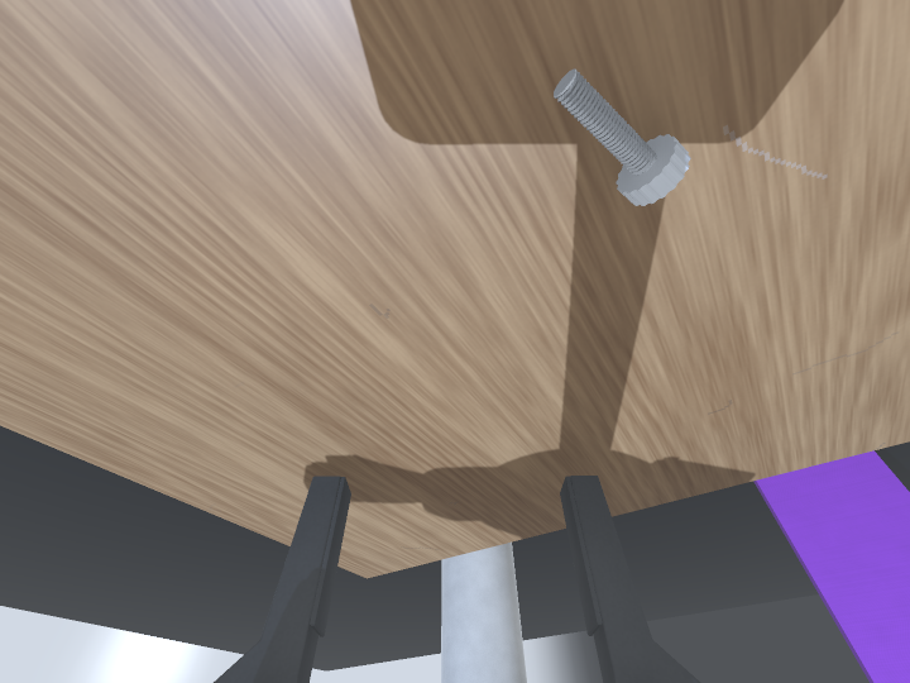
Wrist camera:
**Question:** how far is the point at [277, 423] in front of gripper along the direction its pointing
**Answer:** Still 0.7 cm.

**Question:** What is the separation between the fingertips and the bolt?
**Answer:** Roughly 9.4 cm.

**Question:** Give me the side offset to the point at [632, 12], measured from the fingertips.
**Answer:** About 2.2 cm to the right, I think.

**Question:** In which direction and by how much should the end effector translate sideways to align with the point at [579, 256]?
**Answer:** Looks like 2.3 cm to the right.

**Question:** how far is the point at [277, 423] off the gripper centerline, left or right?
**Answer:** Roughly 4.7 cm to the left for the point at [277, 423].

